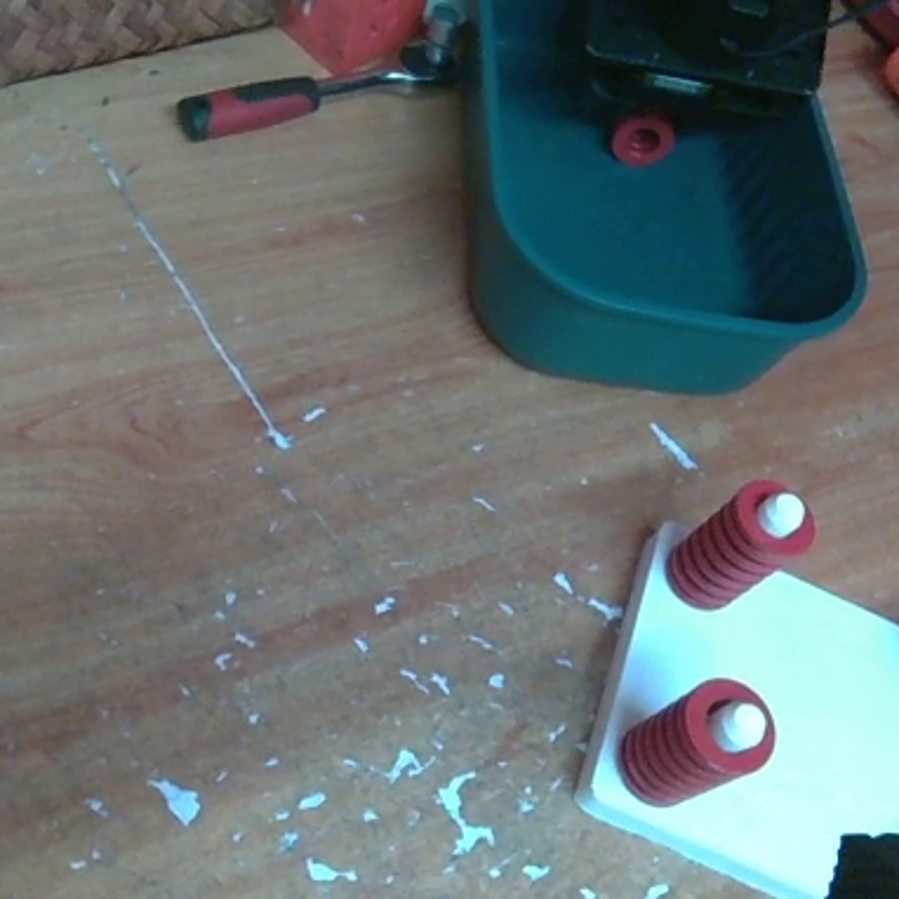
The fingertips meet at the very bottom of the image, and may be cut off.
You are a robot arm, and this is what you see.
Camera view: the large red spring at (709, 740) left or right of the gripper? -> right
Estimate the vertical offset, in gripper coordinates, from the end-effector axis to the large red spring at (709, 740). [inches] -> down 3.7 in
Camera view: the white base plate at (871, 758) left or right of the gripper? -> right
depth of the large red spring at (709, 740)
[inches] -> 10.6 in
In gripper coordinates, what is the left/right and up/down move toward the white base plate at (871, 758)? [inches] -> right 7.1 in, down 5.6 in
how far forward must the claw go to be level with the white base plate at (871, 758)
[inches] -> 8.0 in
